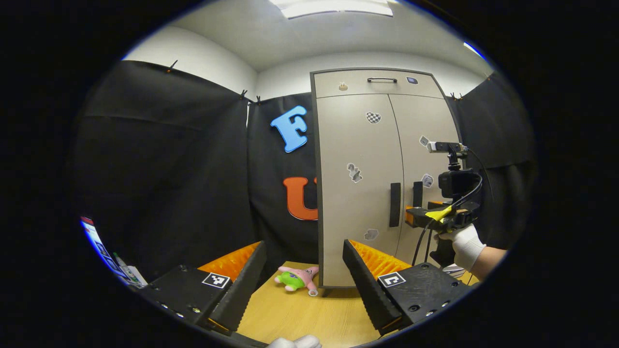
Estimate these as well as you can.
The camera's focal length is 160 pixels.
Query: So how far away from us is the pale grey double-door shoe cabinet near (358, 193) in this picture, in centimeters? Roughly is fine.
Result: 43 centimeters.
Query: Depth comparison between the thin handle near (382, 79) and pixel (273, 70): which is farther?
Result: Pixel (273, 70).
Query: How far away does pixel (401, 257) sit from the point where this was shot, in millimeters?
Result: 386 millimeters.
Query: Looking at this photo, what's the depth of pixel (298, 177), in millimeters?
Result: 942 millimeters.
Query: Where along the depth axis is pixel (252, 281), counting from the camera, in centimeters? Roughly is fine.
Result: 9 centimeters.
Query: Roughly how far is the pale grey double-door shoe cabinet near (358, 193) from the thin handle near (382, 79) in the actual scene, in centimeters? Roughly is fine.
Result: 47 centimeters.
